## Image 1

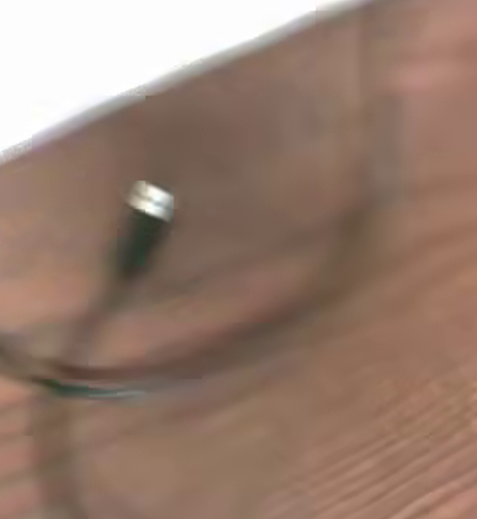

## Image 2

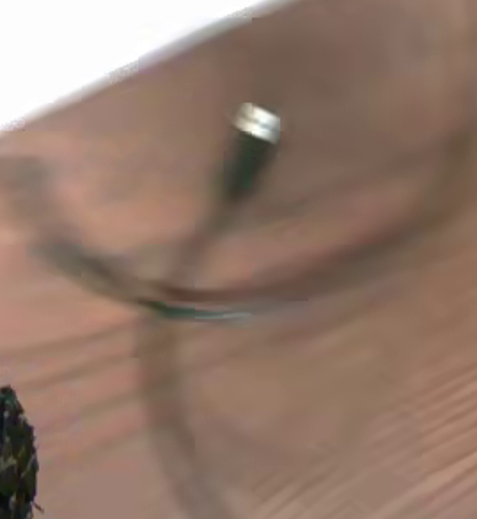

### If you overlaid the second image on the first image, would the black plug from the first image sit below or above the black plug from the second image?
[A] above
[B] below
B

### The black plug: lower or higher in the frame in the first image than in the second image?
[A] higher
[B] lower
B

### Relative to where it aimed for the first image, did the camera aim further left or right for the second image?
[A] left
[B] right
A

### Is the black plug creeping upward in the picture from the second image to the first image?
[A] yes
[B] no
B

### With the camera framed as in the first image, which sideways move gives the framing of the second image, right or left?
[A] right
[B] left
B

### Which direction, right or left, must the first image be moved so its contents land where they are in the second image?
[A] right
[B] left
A

